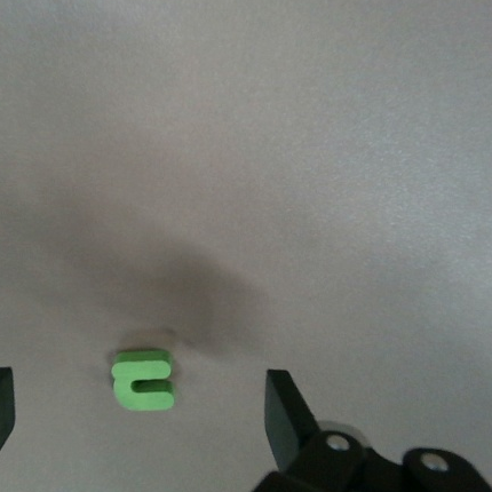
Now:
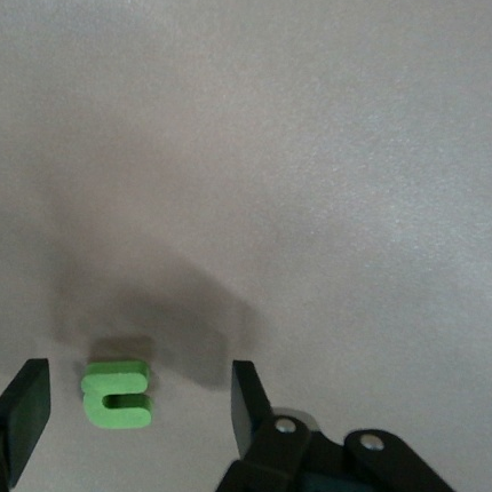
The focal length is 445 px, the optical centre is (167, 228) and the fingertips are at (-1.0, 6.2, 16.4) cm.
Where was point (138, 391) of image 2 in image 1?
[163, 377]
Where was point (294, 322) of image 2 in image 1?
[300, 313]
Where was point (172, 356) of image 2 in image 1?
[191, 344]
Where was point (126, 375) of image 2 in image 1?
[151, 363]
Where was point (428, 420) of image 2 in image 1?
[425, 403]
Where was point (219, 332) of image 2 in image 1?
[232, 322]
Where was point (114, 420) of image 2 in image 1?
[142, 403]
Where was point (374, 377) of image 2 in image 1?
[374, 363]
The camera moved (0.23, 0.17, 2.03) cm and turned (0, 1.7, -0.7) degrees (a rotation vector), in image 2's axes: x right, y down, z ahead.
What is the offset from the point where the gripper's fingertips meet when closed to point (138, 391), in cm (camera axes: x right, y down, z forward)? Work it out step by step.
In image 1: (163, 377)
Lens distortion: small
Corrected for the turn = (163, 377) rotated by (0, -1.7, 0.7) degrees = (148, 377)
Disparity in y = 377 - 391 = -14 px
Pixels from centre = 377 - 228 = 149 px
Depth = (focal length * move down - pixels from centre * move ahead) / disparity = (445 * 0.17 - 149 * 2.03) / (-14) = (75.65 - 302.47) / (-14) = -226.82 / (-14) = 16.2 cm
Right of the camera = (x - centre x) * depth / focal length = (138 - 167) * 16.2 / 445 = -1.1 cm
Down from the camera = (y - centre y) * depth / focal length = (391 - 228) * 16.2 / 445 = 5.9 cm
Offset = (right, down, depth) - fingertips = (-1.1, 5.9, 16.2) - (-1.0, 6.2, 16.4) = (-0.1, -0.3, -0.2) cm
Between the fingers? yes
